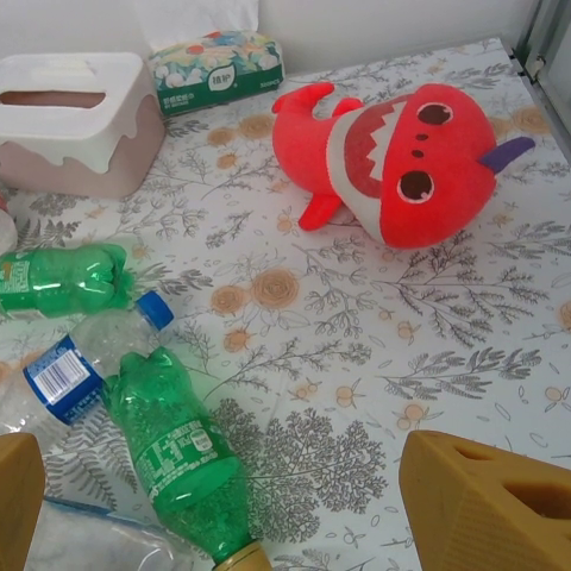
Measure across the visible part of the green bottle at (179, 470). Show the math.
Real span ≈ 5.6 cm
Edges: (145, 488), (229, 446)
Apparent span = √((229 − 145)² + (488 − 446)²) = 94 px
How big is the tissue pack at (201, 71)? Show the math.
Real span ≈ 13.5 cm
Edges: (156, 84), (279, 51)
Apparent span = √((279 − 156)² + (84 − 51)²) = 127 px
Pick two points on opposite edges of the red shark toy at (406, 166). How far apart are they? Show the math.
Real span ≈ 17.9 cm
Edges: (279, 165), (504, 167)
Apparent span = √((504 − 279)² + (167 − 165)²) = 225 px
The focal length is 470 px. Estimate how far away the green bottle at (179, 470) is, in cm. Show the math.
Distance from the camera = focal length × real span / apparent span = 470 × 5.6 / 94 = 28.0 cm
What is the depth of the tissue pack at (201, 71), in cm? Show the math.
Distance from the camera = focal length × real span / apparent span = 470 × 13.5 / 127 = 50.0 cm
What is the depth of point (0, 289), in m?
0.384
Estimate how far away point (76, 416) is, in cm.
34.2
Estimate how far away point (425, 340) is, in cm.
34.5
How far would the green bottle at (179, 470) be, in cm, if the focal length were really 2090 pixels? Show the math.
Distance from the camera = focal length × real span / apparent span = 2090 × 5.6 / 94 = 124.5 cm
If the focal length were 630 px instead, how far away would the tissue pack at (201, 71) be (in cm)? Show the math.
Distance from the camera = focal length × real span / apparent span = 630 × 13.5 / 127 = 67.0 cm
